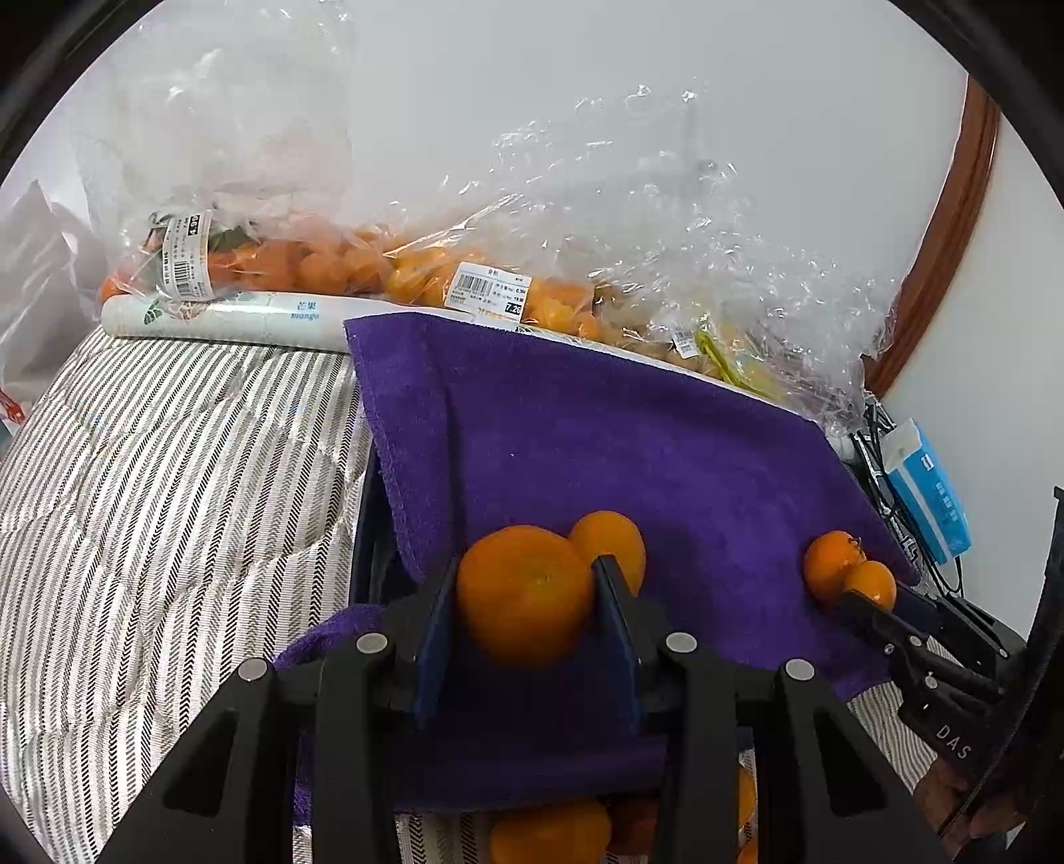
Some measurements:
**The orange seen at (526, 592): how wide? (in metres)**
About 0.036 m.

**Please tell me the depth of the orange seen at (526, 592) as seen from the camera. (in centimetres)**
It's about 10.1 cm away.

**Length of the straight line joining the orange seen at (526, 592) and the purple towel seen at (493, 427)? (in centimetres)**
That's roughly 11.8 cm.

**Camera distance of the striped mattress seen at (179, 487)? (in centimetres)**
Roughly 13.2 cm.

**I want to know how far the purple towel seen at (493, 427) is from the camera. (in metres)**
Estimated at 0.206 m.

